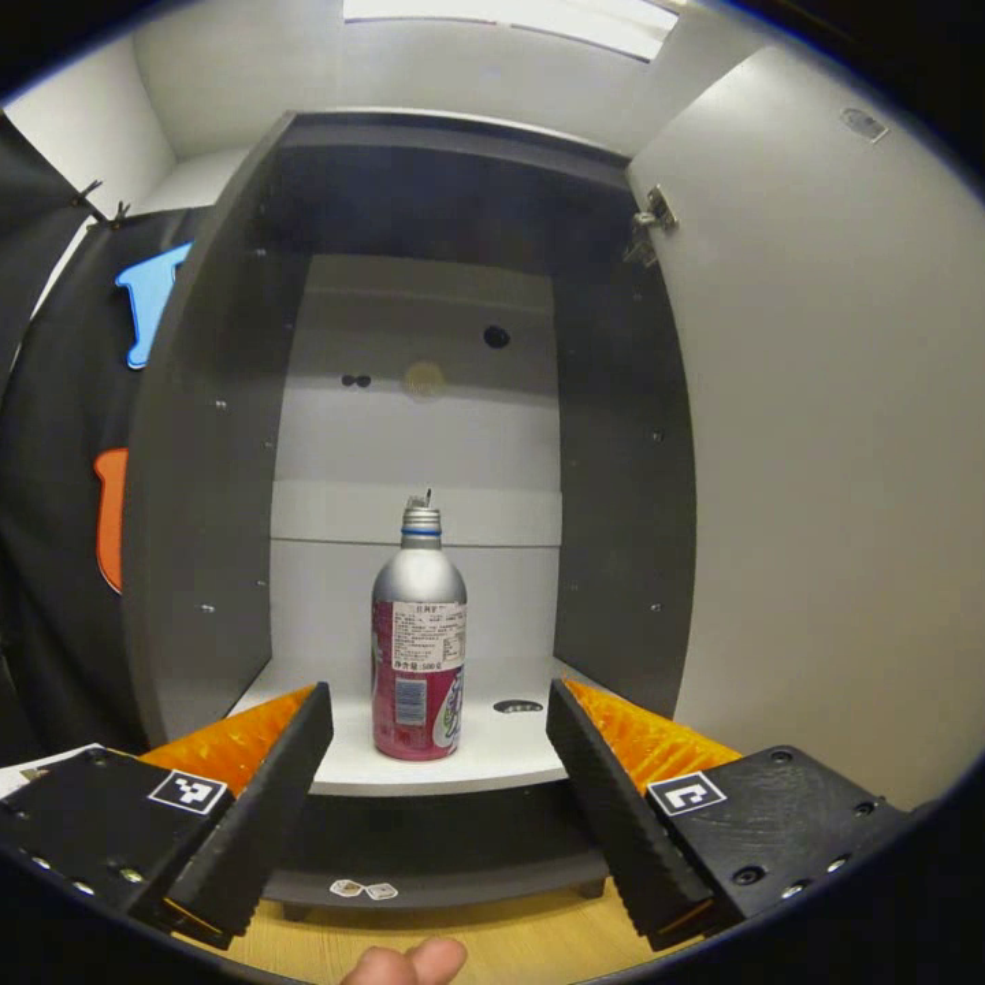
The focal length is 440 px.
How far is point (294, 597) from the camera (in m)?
0.456
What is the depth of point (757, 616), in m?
0.199
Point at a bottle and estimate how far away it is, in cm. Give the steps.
Position in the image: (417, 590)
Edge pixels: (372, 625), (465, 625)
Apparent span = 465 - 372 = 93 px
Physical span ≈ 5.6 cm
Distance from the camera = focal length × physical span / apparent span = 440 × 5.6 / 93 = 26.5 cm
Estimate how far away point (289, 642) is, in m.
0.451
